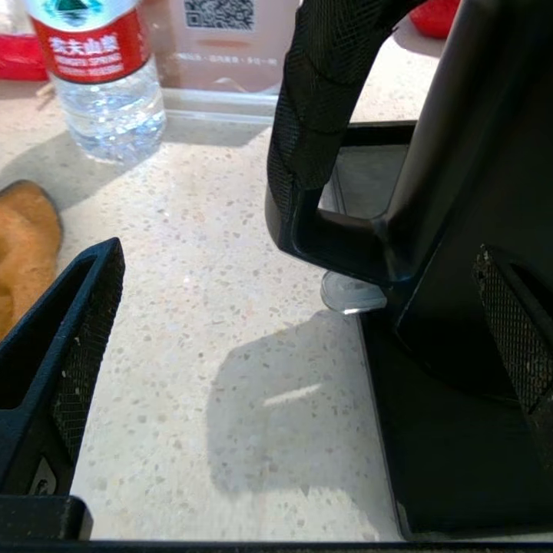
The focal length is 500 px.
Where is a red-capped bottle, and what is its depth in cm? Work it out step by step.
Position in the image: (104, 77)
Edge pixels: (55, 88), (155, 62)
Apparent size = sqrt((155 - 55)**2 + (88 - 62)**2) = 103 px
Real size ~ 6.0 cm
Distance from the camera = focal length * real size / apparent size = 500 * 6.0 / 103 = 29.1 cm
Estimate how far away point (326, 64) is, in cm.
13.4
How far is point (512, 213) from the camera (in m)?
0.17
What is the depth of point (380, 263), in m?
0.21
